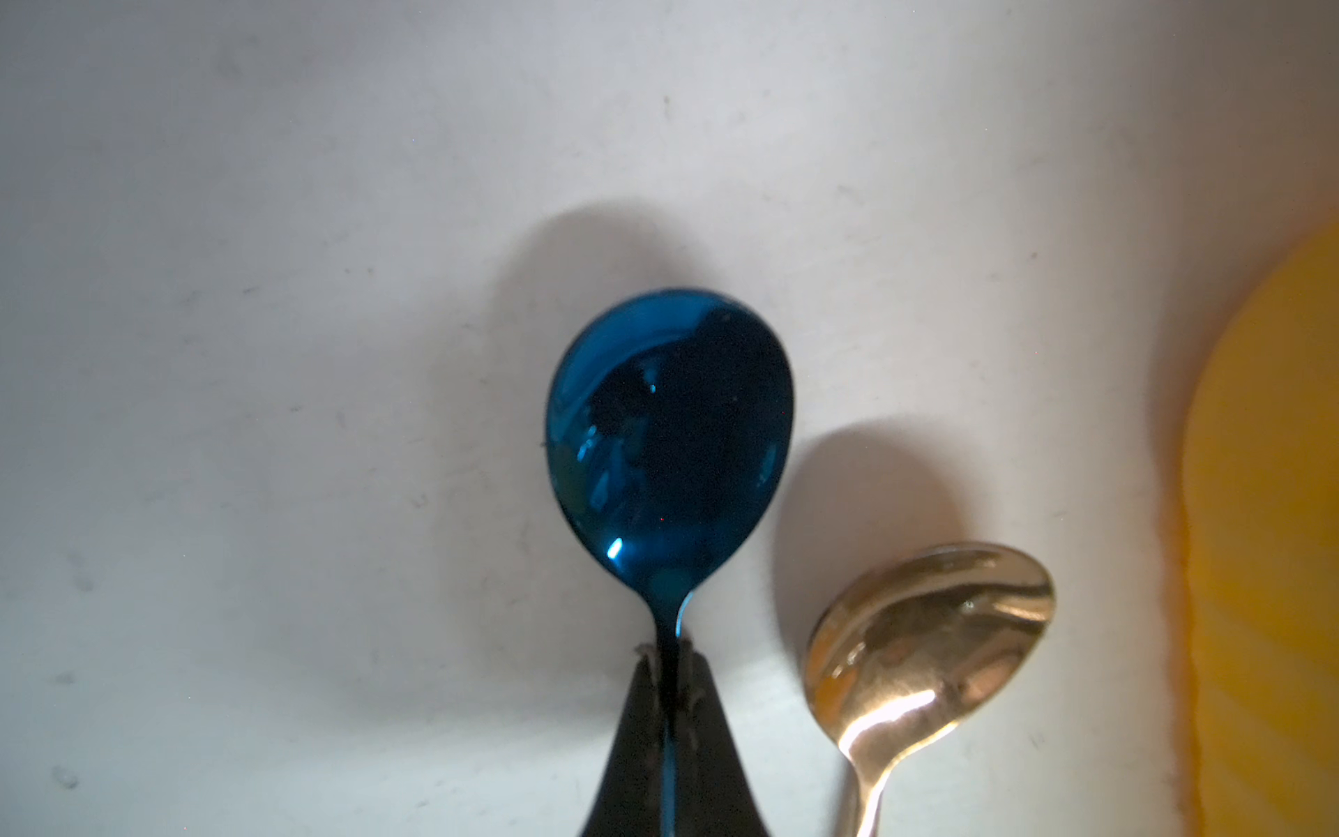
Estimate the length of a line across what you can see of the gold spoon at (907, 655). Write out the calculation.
Actual size ≈ 4.5 cm
Endpoints: (831, 739), (1006, 547)
Size in the image = sqrt((1006 - 831)^2 + (739 - 547)^2) = 260 px
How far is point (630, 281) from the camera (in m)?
0.079
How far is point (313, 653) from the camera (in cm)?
9.3
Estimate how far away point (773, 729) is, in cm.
9.8
